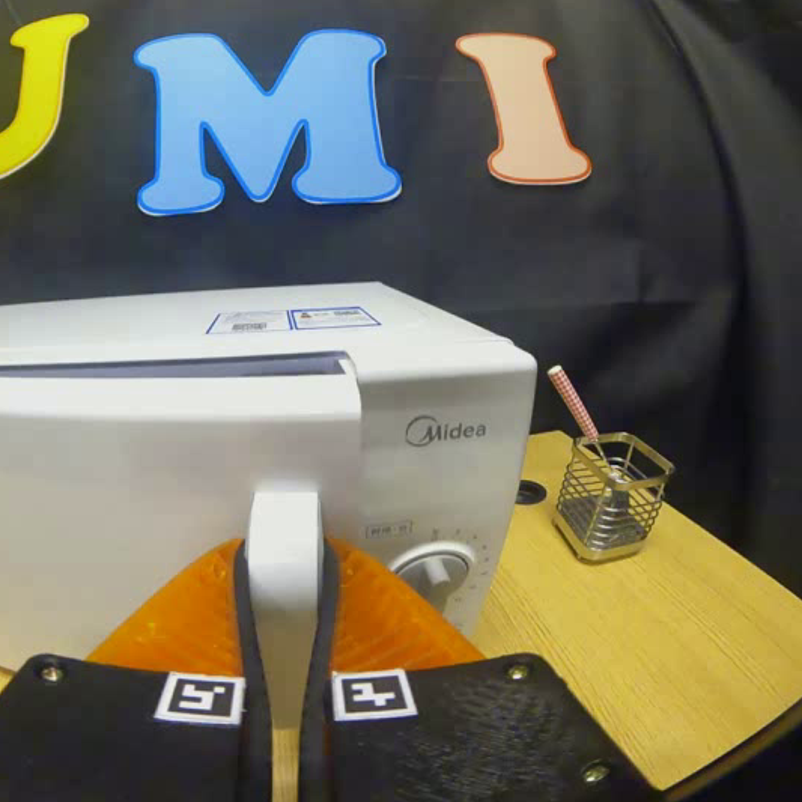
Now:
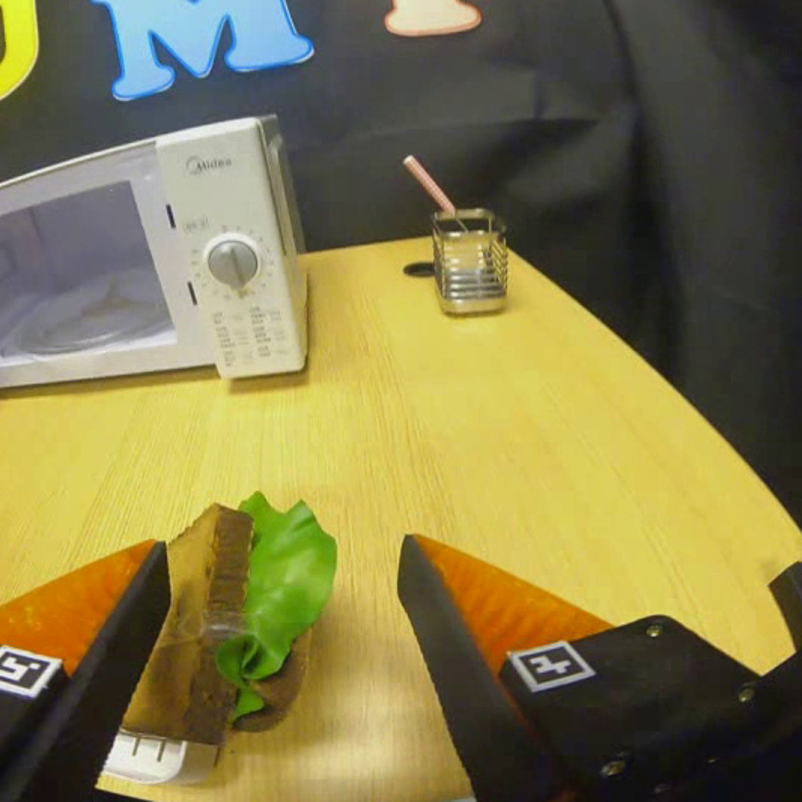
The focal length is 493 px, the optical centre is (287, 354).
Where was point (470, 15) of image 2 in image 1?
[580, 165]
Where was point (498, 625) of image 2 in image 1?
out of view
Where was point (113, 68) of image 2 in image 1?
[146, 165]
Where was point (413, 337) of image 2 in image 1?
[556, 598]
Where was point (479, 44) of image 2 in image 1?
[585, 200]
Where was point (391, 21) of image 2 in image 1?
[495, 162]
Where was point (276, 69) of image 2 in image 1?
[353, 207]
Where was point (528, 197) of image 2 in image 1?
[625, 391]
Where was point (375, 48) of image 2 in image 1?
[470, 193]
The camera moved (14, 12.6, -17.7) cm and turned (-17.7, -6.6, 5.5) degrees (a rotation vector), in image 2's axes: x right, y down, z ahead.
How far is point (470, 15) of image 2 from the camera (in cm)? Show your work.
Same point in image 1: (580, 165)
Lens distortion: too large to triangulate
Depth ≈ 56.6 cm
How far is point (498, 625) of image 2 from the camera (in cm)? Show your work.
Same point in image 1: out of view, so can't triangulate
Depth ≈ 8.6 cm
